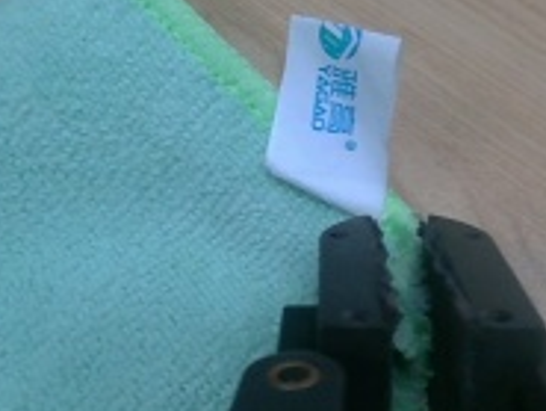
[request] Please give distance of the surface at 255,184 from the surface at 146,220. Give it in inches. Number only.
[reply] 0.8
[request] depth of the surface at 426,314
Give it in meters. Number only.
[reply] 0.091
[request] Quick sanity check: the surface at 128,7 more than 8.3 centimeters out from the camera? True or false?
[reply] True.
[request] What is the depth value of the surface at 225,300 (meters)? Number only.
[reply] 0.101
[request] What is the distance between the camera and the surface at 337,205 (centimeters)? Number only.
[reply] 10.5
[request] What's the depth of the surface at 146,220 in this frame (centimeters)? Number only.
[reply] 11.3
